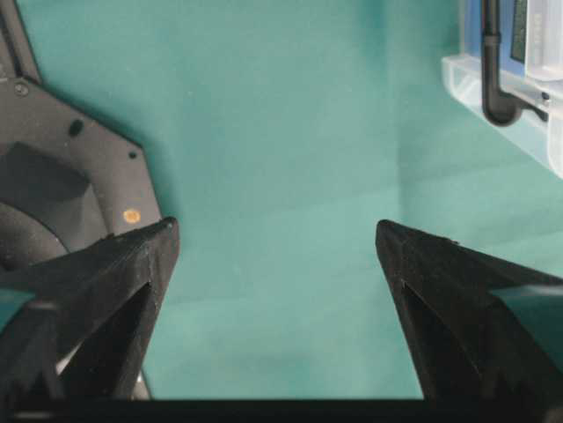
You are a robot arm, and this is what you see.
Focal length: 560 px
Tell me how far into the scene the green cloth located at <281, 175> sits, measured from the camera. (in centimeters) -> 41.3 centimetres
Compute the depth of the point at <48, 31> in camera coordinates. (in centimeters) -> 35.5 centimetres
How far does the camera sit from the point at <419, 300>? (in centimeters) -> 13.9 centimetres
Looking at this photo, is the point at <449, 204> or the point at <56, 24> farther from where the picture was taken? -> the point at <449, 204>
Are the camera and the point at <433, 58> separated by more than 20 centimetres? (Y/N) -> Y
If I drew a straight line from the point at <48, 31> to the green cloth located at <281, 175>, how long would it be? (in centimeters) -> 18.3 centimetres
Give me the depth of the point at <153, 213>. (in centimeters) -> 40.3 centimetres
